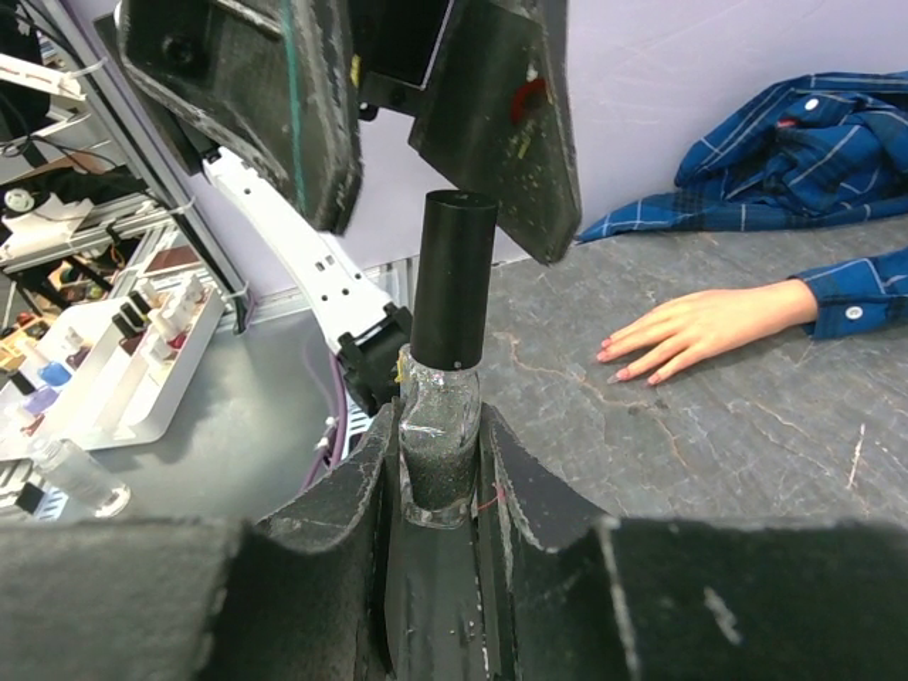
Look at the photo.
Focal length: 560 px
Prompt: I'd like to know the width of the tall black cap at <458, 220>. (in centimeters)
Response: 1.4

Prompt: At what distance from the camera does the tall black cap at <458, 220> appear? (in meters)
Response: 0.104

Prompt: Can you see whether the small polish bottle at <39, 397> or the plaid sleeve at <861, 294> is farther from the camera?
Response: small polish bottle

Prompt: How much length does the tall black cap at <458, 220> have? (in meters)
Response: 0.036

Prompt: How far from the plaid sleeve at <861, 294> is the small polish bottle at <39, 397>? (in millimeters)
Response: 954

